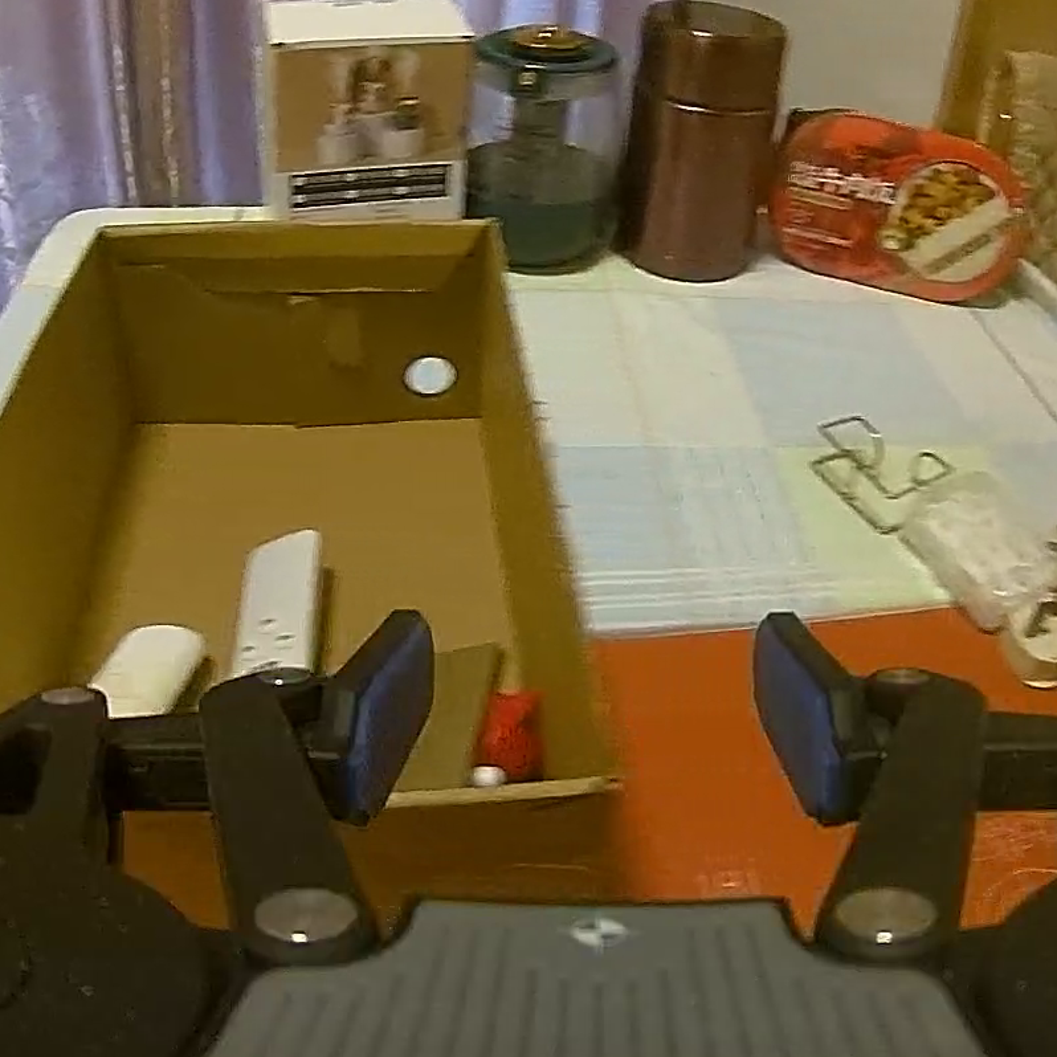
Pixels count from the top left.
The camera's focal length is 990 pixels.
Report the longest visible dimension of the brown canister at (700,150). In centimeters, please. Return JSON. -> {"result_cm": 21.0}
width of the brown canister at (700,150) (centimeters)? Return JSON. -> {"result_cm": 10.8}
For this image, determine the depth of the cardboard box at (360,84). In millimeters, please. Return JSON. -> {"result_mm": 606}
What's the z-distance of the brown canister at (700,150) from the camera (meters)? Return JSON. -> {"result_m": 0.703}
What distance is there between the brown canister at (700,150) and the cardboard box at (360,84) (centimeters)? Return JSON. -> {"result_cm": 24.7}
